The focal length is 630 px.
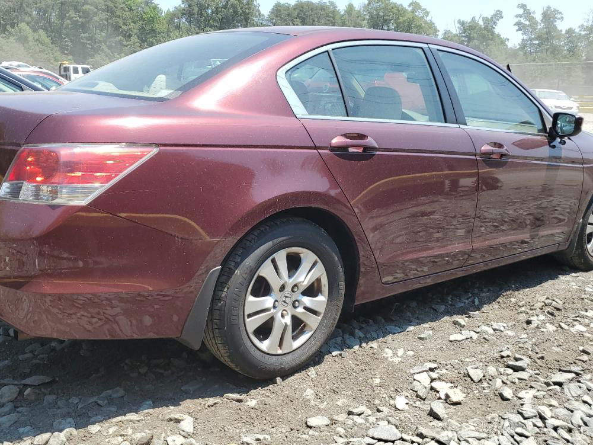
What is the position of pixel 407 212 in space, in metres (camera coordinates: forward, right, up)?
(3.28, 0.58, 0.05)

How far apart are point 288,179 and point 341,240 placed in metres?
0.56

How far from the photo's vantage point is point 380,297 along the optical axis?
3319 mm

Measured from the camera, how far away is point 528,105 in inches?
169

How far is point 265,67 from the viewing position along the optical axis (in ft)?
9.29

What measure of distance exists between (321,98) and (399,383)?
1.41 metres

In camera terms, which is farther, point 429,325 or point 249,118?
point 429,325

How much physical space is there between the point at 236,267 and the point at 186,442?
28.3 inches

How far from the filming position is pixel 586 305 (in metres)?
4.20

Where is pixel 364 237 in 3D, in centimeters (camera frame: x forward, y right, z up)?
(309, 33, -8)

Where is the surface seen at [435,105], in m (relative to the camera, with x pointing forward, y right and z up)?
(3.58, 0.78, 0.66)

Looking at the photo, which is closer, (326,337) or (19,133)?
(19,133)

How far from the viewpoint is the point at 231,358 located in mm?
2689

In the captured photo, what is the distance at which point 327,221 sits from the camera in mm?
3003

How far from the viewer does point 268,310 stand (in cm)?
277

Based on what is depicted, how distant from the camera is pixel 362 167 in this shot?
302 centimetres

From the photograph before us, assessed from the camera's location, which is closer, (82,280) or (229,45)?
(82,280)

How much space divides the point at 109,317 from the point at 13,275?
39 cm

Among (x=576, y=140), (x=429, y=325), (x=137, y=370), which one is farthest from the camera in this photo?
(x=576, y=140)

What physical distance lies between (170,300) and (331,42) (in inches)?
61.3

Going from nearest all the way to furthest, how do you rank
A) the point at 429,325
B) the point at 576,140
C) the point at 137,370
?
the point at 137,370 < the point at 429,325 < the point at 576,140

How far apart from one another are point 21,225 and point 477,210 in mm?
2504

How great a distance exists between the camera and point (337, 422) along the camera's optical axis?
2645 mm
